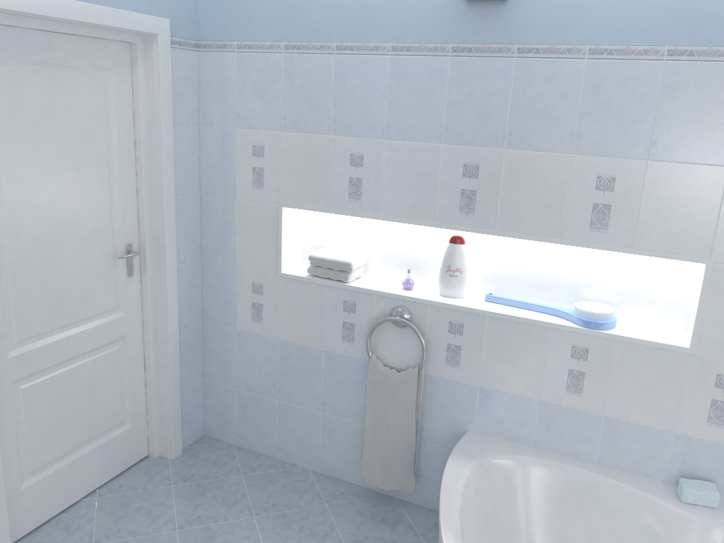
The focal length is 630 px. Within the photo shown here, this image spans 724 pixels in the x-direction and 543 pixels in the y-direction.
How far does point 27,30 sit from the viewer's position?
2269 mm

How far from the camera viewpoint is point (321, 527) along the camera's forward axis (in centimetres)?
276

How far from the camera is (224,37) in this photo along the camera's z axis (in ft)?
9.35

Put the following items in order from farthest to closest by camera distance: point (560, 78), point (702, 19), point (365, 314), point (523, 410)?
1. point (365, 314)
2. point (523, 410)
3. point (560, 78)
4. point (702, 19)

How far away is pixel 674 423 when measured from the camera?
2.37m

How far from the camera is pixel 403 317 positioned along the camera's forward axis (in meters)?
2.74

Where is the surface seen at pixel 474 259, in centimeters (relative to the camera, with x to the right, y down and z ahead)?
(50, -5, 277)

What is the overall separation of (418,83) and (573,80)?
1.96 feet

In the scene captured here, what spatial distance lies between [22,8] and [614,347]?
7.98 ft

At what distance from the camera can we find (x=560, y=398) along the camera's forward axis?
2542 millimetres

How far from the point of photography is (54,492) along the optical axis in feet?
8.88

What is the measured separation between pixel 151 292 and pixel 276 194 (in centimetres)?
77

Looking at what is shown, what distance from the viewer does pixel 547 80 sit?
2301 mm

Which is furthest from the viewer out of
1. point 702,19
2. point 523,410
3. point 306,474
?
point 306,474

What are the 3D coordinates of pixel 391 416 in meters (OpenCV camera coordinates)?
(0.13, 0.65, 2.83)

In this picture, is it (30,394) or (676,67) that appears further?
(30,394)

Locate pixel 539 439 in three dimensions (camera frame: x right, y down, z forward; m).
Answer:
(0.74, 0.70, 2.62)

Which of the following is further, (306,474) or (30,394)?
(306,474)

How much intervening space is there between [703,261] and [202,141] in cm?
222

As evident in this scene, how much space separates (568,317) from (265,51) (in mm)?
1729

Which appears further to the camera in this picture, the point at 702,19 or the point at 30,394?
the point at 30,394

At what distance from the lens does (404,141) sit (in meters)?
2.59

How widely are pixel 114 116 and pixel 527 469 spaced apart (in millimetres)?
2282
